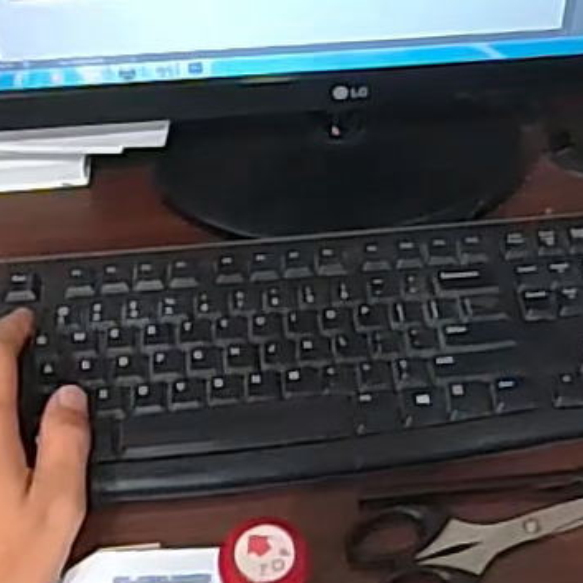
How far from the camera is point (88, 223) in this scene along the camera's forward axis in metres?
0.62

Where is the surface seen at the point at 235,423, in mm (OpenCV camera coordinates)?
(-28, 65, 491)

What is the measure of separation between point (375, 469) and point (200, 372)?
10.2 cm

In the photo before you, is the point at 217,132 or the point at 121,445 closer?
the point at 121,445

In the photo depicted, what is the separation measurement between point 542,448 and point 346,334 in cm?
11.6

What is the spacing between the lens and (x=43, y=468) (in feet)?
1.44

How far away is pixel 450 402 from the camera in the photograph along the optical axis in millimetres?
490

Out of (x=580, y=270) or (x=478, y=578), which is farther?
(x=580, y=270)

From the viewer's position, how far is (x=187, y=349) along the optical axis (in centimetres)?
51.8

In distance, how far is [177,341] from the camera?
1.710 feet

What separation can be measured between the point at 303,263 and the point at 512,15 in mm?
180

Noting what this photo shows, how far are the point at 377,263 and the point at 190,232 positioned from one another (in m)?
0.12

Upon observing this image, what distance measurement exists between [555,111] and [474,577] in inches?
13.20

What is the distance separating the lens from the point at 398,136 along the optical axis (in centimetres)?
64.0

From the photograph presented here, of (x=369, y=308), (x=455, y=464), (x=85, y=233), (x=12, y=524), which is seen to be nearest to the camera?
(x=12, y=524)

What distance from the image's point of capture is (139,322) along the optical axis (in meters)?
0.53

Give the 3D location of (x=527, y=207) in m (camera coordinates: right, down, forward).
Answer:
(0.148, -0.053, 0.609)

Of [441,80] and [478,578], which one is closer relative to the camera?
[478,578]

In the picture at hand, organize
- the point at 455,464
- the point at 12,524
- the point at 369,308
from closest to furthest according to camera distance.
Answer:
the point at 12,524 → the point at 455,464 → the point at 369,308

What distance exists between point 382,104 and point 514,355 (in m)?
0.22

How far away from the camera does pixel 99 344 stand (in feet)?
1.70

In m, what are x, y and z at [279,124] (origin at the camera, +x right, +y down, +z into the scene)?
(-0.008, -0.110, 0.646)

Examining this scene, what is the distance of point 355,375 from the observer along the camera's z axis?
1.650 ft
